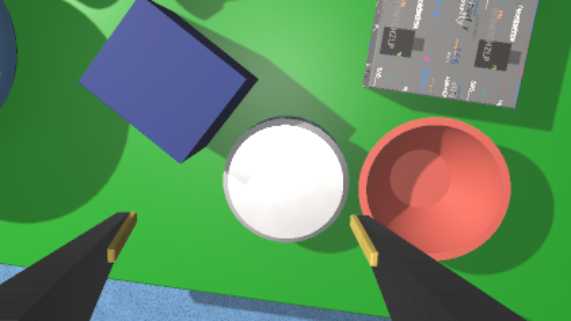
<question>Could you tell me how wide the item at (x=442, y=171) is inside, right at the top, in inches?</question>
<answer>3.2 inches</answer>
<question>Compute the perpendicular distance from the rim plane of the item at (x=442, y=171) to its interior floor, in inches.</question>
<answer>1.3 inches</answer>
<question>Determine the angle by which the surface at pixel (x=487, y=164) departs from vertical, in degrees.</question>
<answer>27 degrees</answer>
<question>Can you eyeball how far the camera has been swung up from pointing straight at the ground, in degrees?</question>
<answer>10 degrees</answer>
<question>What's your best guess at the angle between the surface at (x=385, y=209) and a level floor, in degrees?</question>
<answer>57 degrees</answer>
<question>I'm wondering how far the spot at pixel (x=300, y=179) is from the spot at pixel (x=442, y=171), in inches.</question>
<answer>4.0 inches</answer>
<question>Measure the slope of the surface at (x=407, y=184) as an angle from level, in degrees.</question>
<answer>0 degrees</answer>
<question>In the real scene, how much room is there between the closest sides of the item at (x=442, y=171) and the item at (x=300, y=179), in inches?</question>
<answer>0.4 inches</answer>
